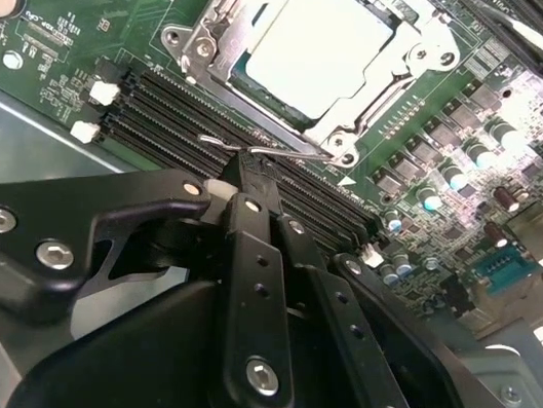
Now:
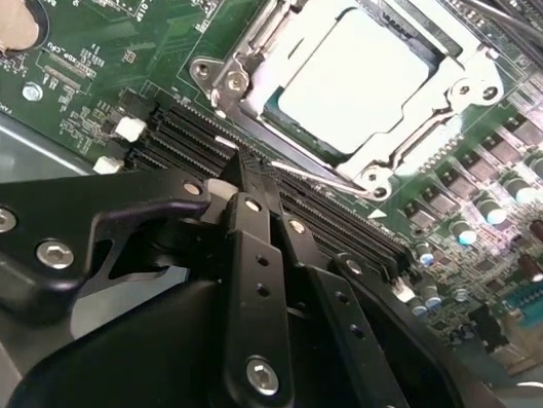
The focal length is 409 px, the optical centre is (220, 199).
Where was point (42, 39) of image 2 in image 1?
[20, 7]
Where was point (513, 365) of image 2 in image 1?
[480, 330]
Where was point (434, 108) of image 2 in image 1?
[395, 73]
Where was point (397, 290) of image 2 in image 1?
[366, 255]
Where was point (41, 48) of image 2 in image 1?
[20, 17]
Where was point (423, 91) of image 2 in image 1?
[382, 56]
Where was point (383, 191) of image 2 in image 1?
[350, 158]
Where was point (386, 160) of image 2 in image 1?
[351, 126]
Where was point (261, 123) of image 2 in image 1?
[229, 89]
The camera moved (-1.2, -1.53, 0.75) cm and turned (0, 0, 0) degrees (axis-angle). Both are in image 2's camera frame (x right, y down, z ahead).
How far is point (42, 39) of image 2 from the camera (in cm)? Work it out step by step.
In image 1: (20, 7)
Lens distortion: small
Corrected for the turn = (20, 7) rotated by (0, 0, 0) degrees = (20, 7)
Disparity in y = 7 − 39 = -32 px
Pixels from centre = 7 − 199 = -192 px
Depth = (focal length × move down − pixels from centre × move ahead) / disparity = (409 × (-1.53) − (-192) × 0.75) / (-32) = (-625.77 − (-144)) / (-32) = -481.77 / (-32) = 15.1 cm
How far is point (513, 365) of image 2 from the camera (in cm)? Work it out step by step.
In image 1: (480, 330)
Lens distortion: small
Corrected for the turn = (480, 330) rotated by (0, 0, 0) degrees = (480, 330)
Disparity in y = 330 − 365 = -35 px
Pixels from centre = 330 − 199 = 131 px
Depth = (focal length × move down − pixels from centre × move ahead) / disparity = (409 × (-1.53) − 131 × 0.75) / (-35) = (-625.77 − 98.25) / (-35) = -724.02 / (-35) = 20.7 cm
